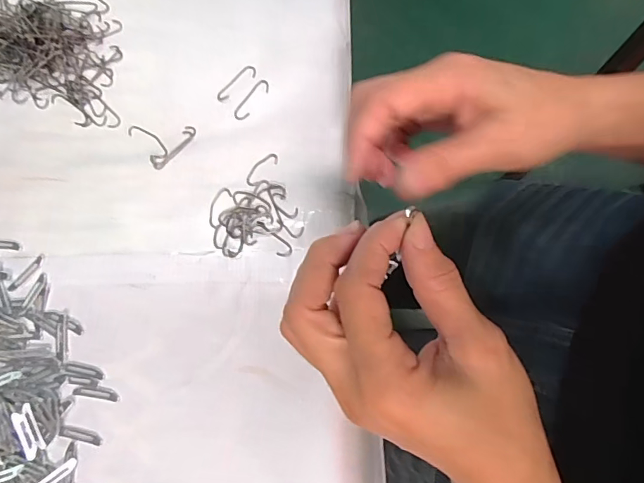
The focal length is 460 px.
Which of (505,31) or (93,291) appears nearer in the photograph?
(93,291)

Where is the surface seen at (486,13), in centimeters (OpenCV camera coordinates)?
(60.2, -83.4, 164.2)

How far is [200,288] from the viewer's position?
1.157 ft

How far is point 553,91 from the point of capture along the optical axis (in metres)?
0.219

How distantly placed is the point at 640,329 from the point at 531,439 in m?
0.203

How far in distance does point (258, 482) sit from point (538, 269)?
27.2 centimetres

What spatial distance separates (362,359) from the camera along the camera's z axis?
16.5 centimetres

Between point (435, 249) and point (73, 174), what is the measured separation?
31.4 centimetres

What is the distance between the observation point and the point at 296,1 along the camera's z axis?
0.406 m

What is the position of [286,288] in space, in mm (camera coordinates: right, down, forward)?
(-27, 36, 351)

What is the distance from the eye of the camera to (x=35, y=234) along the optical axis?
364mm

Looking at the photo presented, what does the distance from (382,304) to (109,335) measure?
0.842ft

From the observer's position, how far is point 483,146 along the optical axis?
0.704 feet

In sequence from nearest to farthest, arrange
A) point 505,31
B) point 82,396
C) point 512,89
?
point 512,89
point 82,396
point 505,31

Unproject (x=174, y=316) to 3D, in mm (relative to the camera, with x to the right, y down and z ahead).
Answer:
(-110, 56, 350)

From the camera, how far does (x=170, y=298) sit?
0.352 meters

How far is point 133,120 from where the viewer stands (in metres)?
0.385

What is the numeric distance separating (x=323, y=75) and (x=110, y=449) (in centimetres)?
33.1

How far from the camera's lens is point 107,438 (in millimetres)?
330

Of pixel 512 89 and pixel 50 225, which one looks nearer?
pixel 512 89

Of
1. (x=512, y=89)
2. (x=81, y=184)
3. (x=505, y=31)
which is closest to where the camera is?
(x=512, y=89)

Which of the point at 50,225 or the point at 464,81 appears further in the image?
the point at 50,225

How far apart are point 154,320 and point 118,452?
9.3cm
